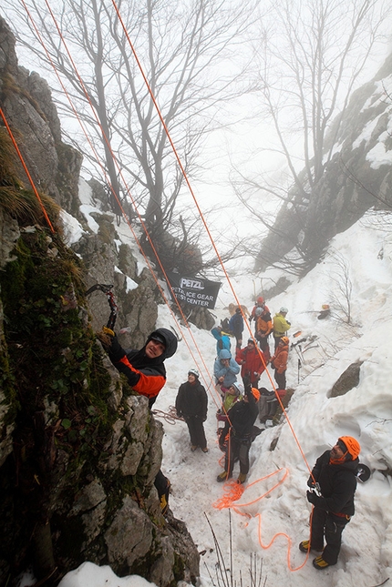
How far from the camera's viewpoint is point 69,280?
2.30m

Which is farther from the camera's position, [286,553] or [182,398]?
[182,398]

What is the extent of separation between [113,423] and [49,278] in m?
1.31

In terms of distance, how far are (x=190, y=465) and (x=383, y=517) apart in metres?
3.08

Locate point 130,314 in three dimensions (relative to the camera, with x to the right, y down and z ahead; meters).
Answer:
(-1.78, 0.57, 7.51)

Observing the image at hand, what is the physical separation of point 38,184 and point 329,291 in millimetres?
10237

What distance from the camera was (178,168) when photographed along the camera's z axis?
11.0 metres

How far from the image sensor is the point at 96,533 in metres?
2.11

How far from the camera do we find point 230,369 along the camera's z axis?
251 inches

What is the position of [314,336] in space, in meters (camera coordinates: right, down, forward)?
(3.95, 1.42, 9.12)

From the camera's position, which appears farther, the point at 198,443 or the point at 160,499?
the point at 198,443

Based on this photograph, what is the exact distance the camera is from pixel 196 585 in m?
2.73

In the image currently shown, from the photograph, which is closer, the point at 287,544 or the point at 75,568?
the point at 75,568

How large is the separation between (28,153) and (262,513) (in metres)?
7.76

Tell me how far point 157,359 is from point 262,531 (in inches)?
113

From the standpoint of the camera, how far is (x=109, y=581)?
201cm

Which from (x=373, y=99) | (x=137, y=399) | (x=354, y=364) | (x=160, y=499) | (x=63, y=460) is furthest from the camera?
(x=373, y=99)

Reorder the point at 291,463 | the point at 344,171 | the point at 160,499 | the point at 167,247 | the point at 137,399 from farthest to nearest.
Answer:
the point at 344,171 > the point at 167,247 > the point at 291,463 > the point at 160,499 > the point at 137,399

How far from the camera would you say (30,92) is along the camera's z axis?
6902mm

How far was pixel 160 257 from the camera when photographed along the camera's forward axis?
10.8m

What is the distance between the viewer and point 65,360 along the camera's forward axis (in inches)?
83.0

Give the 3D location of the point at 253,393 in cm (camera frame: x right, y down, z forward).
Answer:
(105, 181, 497)

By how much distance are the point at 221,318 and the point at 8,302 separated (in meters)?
11.8
